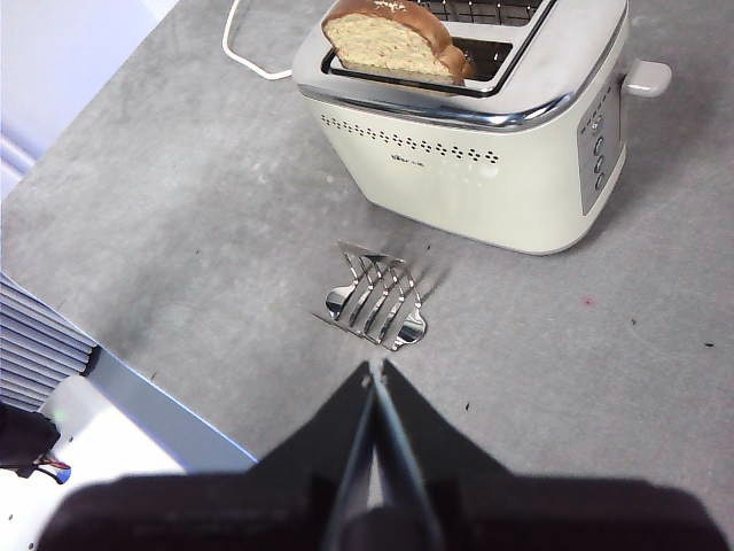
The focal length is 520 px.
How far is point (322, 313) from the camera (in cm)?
53.0
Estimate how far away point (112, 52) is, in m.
1.410
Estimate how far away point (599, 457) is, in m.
0.379
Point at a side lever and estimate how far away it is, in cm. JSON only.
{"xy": [648, 77], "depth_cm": 35.6}
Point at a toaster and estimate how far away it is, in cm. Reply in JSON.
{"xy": [482, 172], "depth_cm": 38.0}
